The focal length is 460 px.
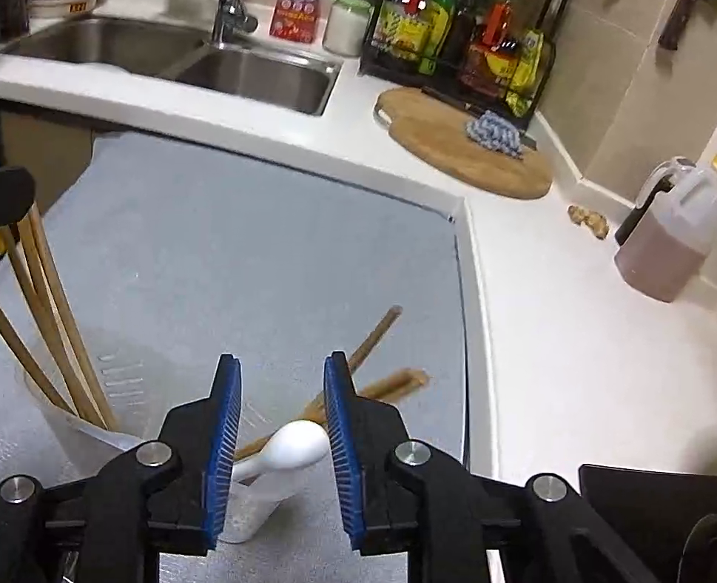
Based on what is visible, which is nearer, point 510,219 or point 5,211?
point 5,211

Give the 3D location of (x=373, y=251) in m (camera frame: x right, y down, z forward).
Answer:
(0.018, -0.048, 0.556)

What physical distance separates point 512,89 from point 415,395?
77.4 cm

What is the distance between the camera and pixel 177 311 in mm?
414

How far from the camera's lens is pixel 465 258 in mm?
570

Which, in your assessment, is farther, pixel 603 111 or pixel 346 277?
pixel 603 111

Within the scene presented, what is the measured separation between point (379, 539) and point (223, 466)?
34 millimetres

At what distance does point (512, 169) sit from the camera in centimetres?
72.9

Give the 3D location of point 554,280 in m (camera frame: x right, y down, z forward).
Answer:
(0.262, -0.010, 0.564)

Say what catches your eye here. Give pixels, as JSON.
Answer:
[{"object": "white-handled utensil", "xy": [292, 452]}]

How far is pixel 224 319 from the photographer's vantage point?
16.76 inches

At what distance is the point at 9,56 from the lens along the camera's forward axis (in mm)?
587

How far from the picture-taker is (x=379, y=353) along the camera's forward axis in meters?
0.455

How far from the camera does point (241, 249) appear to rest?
495 mm

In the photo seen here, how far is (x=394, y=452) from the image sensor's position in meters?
0.084

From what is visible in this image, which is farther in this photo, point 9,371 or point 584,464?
point 584,464

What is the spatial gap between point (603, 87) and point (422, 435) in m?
0.667

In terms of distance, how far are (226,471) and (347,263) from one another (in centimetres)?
45.4
